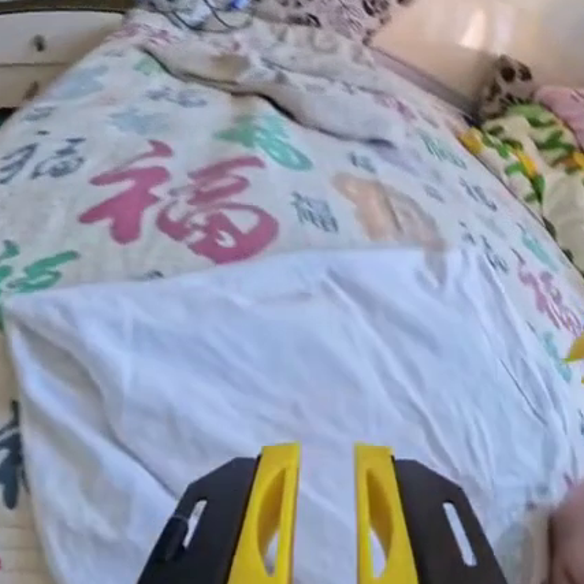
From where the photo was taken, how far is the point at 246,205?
432 millimetres

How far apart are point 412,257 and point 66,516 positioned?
18.37 inches

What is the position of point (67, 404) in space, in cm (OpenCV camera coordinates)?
(-15.2, 6.3, 22.7)

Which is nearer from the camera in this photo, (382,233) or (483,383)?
(483,383)

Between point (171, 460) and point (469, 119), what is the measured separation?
1.710 meters

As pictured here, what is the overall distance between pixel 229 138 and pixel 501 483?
0.541m

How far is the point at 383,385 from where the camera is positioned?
0.331m

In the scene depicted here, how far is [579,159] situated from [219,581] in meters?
1.494

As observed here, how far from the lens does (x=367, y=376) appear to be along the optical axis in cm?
33.0

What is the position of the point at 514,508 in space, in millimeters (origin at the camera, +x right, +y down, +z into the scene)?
(227, 200, 299)

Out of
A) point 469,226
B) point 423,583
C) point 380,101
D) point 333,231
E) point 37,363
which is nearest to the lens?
point 423,583

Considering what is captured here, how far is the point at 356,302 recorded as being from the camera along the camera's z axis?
0.390 m

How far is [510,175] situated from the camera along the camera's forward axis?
1045 mm

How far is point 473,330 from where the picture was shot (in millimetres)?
449

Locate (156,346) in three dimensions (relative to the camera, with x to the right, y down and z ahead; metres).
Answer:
(-0.101, 0.036, 0.278)

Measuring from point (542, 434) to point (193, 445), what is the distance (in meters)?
0.404

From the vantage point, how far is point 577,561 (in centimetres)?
25.7

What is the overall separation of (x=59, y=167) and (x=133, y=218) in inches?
5.24

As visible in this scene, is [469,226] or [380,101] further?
[380,101]

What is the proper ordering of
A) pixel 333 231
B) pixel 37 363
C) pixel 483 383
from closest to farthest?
pixel 37 363
pixel 483 383
pixel 333 231

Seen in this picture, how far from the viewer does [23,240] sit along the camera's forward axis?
31.3 centimetres

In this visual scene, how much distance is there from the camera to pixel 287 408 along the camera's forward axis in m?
0.278

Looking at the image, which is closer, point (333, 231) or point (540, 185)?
point (333, 231)
